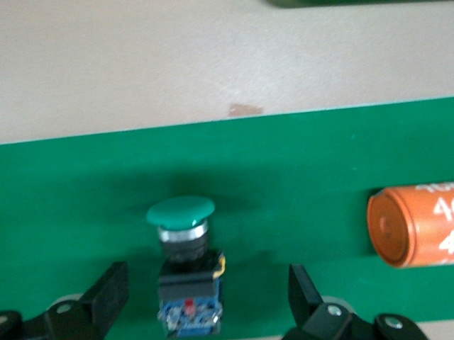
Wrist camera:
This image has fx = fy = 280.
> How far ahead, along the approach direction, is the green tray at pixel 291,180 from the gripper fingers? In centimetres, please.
1.1 centimetres or so.
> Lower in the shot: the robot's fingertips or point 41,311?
Point 41,311 is lower in the shot.
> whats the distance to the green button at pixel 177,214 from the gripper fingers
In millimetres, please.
Approximately 43 millimetres.
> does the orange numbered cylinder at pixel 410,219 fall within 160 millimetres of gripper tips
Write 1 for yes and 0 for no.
1
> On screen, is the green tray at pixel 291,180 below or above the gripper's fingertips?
In the picture, the green tray at pixel 291,180 is above the gripper's fingertips.
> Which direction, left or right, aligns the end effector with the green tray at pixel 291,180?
Right.
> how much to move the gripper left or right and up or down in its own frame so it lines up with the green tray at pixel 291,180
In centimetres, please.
Move 4.9 centimetres to the right and 5.3 centimetres up.
